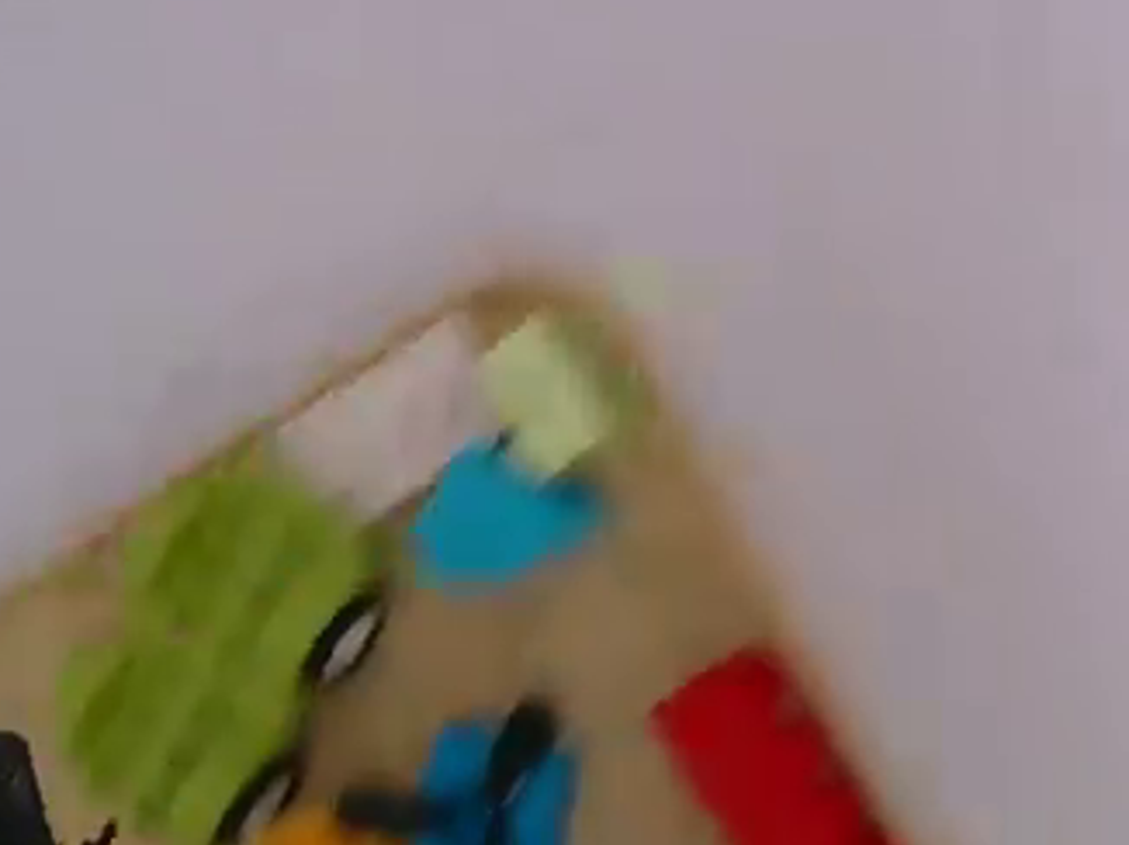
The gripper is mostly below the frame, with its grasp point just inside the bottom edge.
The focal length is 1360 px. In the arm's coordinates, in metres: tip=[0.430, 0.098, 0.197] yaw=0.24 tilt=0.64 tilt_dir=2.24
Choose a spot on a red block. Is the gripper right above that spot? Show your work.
Red block: at (753, 753)
Spot straight below the gripper: (993, 587)
Offset right in the image ≈ -0.048 m
Offset up in the image ≈ -0.033 m
Image right, in the arm's axes = (cos(yaw), sin(yaw)) = (cos(0.24), sin(0.24)) = (0.971, 0.238)
Image up, in the arm's axes = (-sin(yaw), cos(yaw)) = (-0.238, 0.971)
Move = offset right × image right + offset up × image up = -0.048 × (0.971, 0.238) + (-0.033) × (-0.238, 0.971) = (-0.039, -0.043) m
Goal = tip + move = (0.430, 0.098) + (-0.039, -0.043) = (0.391, 0.055) m
Distance to move = √((-0.039)² + (-0.043)²) = 0.058 m
Lined up (within 0.02 m)? 0.058 ≥ 0.02, so no
